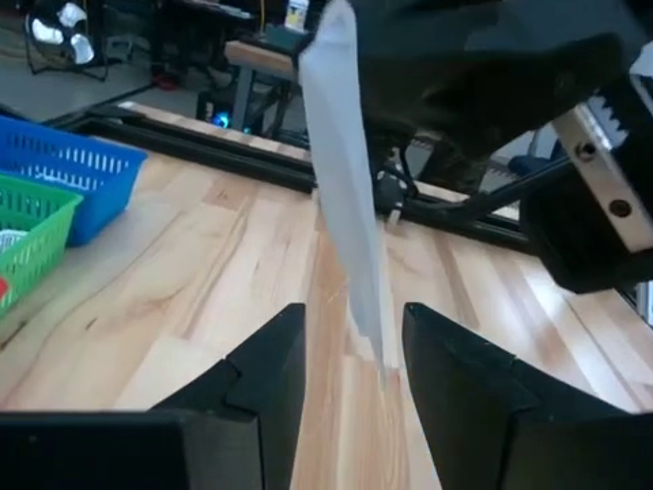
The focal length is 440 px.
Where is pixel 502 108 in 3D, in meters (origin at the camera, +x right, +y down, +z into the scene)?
(0.052, -0.040, 0.130)

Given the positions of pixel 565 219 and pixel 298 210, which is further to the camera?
pixel 298 210

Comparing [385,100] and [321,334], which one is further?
[321,334]

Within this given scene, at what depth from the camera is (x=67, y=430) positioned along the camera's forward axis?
34mm

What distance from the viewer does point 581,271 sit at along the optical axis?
0.149m

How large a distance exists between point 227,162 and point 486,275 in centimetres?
35.3

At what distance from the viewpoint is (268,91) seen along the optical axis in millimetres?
2475

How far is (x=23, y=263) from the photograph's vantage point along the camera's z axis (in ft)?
0.886

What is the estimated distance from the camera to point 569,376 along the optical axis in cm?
38.2

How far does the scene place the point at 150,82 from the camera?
389.7 cm

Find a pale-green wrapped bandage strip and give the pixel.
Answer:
[343, 177]

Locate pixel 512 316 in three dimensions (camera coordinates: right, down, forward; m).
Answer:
(0.187, 0.072, 0.447)

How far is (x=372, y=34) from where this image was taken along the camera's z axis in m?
0.097

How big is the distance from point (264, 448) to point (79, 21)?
4245 millimetres

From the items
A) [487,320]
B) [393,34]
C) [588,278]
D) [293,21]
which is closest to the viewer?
[393,34]

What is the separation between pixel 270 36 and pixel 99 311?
1.786 metres

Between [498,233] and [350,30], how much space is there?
0.556 meters

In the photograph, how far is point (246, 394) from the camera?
0.205ft
